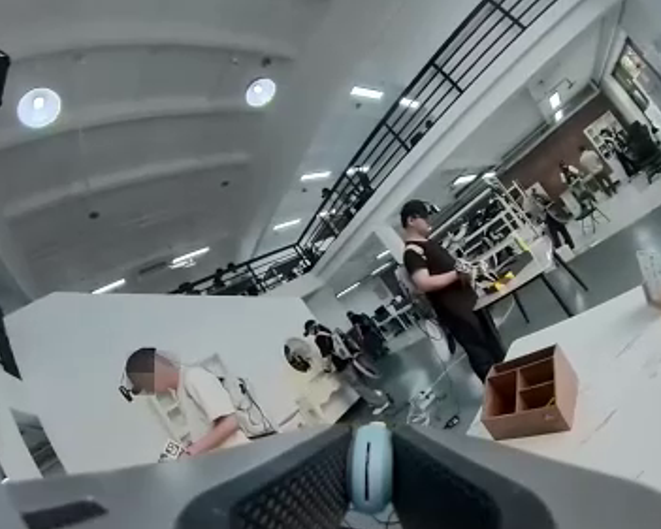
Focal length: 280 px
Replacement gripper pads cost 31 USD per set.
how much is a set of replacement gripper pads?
A set of replacement gripper pads costs 31 USD.
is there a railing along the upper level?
Yes, a black railing runs along the upper level.
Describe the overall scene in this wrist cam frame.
It's a tilted wide-angle view of a large white indoor workspace with a railed upper level and several people at work. Two people wearing headgear stand out, one in a light shirt at lower left and one in black by a table. The gripper at the bottom has a light blue rounded object between its jaws, and a brown compartment box sits on a white table at right.
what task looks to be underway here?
The gripper seems to be holding a light blue object near a table, maybe to move or place it.
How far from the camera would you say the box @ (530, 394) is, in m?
0.48 m, roughly.
